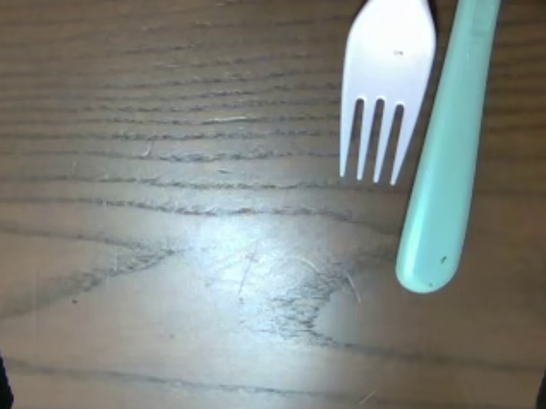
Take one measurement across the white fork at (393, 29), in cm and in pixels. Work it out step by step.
Physical size: about 2.3 cm
Edges: (355, 24), (435, 35)
Size in the image = sqrt((435 - 355)^2 + (35 - 24)^2) = 81 px
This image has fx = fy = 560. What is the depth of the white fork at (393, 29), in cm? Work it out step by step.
Distance = focal length * physical size / size in the image = 560 * 2.3 / 81 = 15.9 cm
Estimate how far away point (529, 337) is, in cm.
20.0
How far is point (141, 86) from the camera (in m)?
0.179
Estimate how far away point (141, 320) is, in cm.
21.5
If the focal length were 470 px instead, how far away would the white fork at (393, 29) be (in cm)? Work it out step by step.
Distance = focal length * physical size / size in the image = 470 * 2.3 / 81 = 13.3 cm
